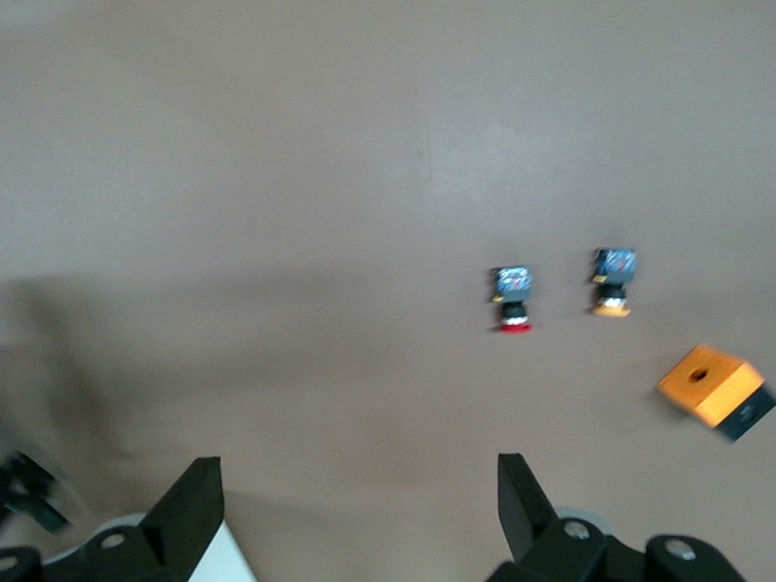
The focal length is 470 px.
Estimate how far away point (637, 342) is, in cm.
58.1
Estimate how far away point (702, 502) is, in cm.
62.3
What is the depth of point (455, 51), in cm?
51.5
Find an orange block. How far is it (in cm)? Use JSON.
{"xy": [709, 383], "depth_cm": 52.8}
